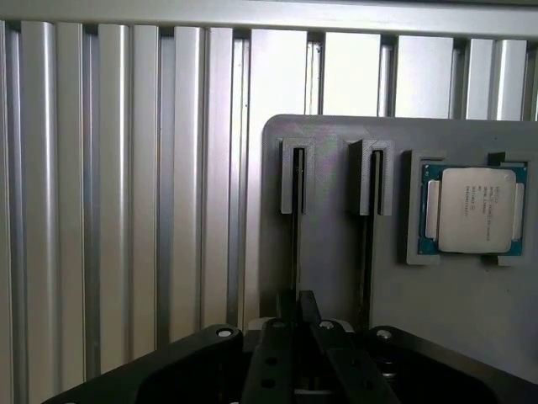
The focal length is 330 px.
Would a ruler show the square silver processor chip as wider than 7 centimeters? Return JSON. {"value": false}
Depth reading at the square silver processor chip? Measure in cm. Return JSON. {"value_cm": 16.1}
